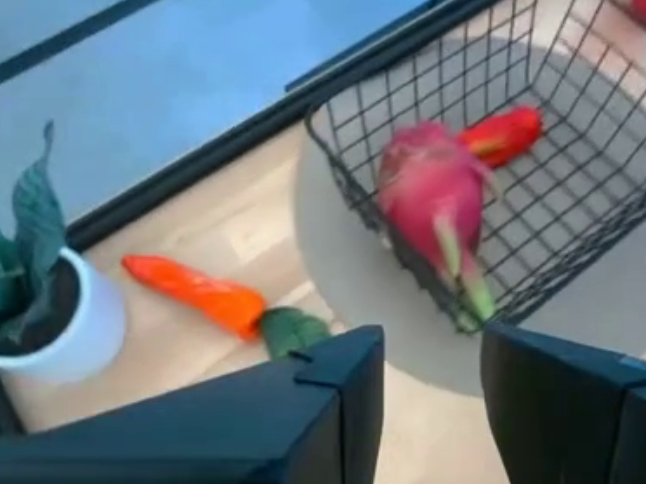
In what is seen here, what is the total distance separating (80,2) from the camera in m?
1.857

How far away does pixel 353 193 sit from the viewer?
523 mm

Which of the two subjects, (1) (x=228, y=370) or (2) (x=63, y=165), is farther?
(2) (x=63, y=165)

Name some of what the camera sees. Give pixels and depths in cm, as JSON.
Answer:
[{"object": "red pepper", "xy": [507, 132], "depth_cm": 50.9}, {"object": "basket", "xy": [565, 110], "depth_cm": 55.5}]

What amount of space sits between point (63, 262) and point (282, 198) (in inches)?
7.54

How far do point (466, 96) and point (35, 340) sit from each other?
441mm

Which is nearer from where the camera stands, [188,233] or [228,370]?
[228,370]

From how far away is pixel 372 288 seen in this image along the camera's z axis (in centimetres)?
49.3

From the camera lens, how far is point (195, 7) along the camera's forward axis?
5.905ft

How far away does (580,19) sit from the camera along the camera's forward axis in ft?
2.012

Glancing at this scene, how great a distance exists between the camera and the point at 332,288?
0.496m

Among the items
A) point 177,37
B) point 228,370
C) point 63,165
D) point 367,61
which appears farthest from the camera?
point 177,37

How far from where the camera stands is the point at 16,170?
1.585 meters

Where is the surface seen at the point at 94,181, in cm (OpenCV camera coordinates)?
(-59.5, -15.8, 154.7)

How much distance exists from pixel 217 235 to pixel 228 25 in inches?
55.08

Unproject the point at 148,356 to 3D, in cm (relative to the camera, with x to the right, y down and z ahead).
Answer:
(-14.5, 9.7, 48.6)

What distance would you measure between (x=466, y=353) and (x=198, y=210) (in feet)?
0.906

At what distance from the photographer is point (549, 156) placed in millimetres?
535
